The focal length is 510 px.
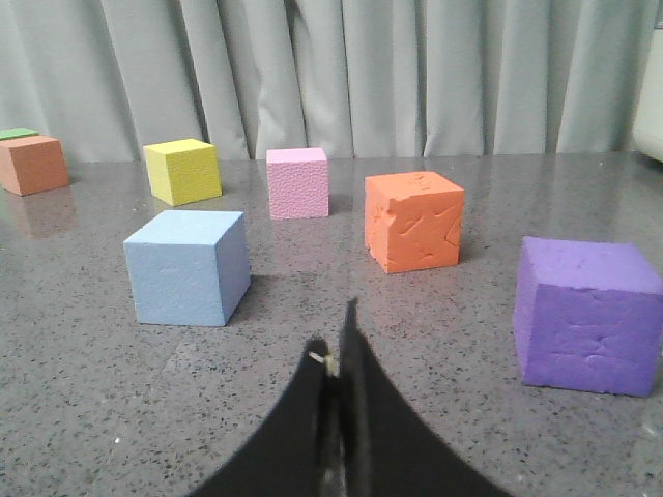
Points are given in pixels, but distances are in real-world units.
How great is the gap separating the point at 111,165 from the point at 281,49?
30.6 centimetres

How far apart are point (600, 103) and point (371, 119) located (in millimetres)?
314

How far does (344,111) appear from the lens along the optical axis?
743 mm

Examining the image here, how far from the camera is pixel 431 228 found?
15.19 inches

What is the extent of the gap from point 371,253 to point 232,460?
14.19 inches

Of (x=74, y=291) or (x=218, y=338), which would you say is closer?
(x=218, y=338)

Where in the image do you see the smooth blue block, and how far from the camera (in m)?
(189,265), 0.318 m

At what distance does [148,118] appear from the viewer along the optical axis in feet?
2.494

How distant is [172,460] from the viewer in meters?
0.228

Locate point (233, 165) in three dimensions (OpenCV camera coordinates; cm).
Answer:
(-13.8, -10.4, 74.6)

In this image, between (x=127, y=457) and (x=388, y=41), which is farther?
(x=388, y=41)

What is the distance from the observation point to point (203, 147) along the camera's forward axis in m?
0.576

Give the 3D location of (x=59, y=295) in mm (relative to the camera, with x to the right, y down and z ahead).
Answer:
(-198, 44, 380)

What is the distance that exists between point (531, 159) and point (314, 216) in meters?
0.360

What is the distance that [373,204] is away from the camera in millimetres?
407

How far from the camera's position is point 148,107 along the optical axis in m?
0.753

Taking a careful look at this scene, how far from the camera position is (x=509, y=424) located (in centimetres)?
24.0

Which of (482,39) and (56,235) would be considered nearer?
(56,235)
